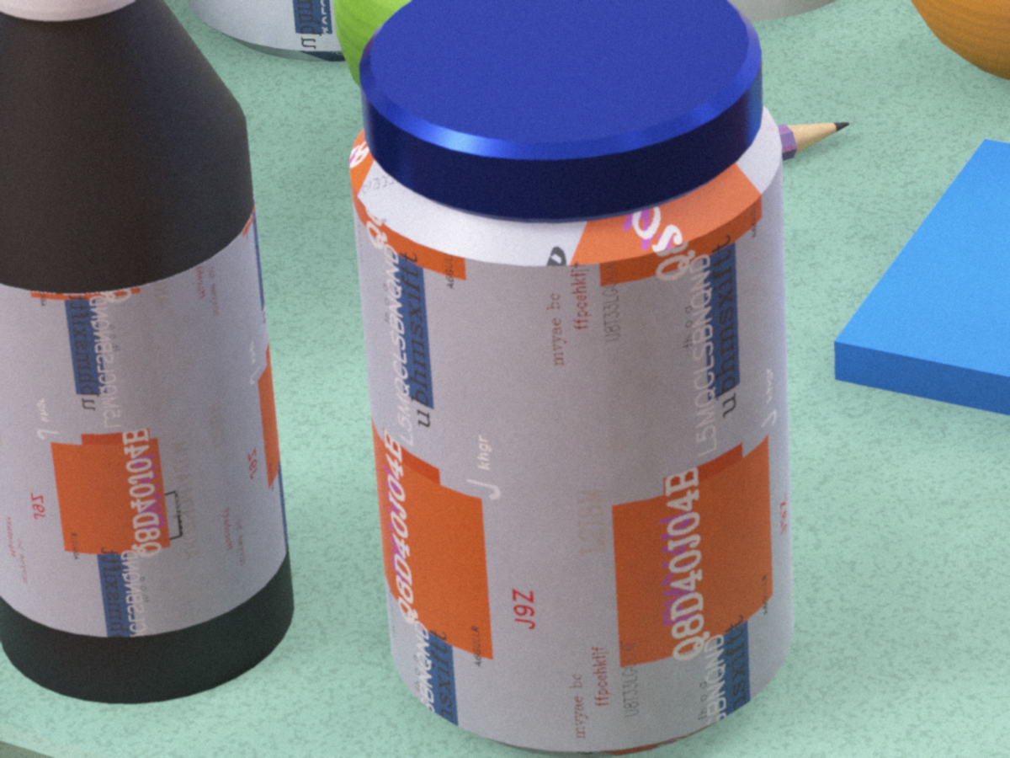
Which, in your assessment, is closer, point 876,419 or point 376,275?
point 376,275

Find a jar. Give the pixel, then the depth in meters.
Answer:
(576,365), 0.732 meters

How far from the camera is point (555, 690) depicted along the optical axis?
2.521 ft

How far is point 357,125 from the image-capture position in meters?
0.974

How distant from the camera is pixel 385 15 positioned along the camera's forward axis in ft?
3.063

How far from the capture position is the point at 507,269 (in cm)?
72.4

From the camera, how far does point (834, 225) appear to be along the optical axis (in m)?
0.929

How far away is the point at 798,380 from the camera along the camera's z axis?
34.66 inches

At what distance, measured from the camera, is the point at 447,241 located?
2.387 feet

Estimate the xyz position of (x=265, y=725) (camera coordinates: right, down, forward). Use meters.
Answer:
(-0.042, 0.061, 0.796)

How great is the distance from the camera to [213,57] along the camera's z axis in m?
1.004

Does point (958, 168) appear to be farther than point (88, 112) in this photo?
Yes

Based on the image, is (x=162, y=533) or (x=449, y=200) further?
(x=162, y=533)

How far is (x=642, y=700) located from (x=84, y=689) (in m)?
0.104

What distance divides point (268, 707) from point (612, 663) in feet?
0.233

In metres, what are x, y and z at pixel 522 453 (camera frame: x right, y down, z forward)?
(0.003, 0.012, 0.743)

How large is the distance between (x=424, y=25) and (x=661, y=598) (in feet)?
0.342
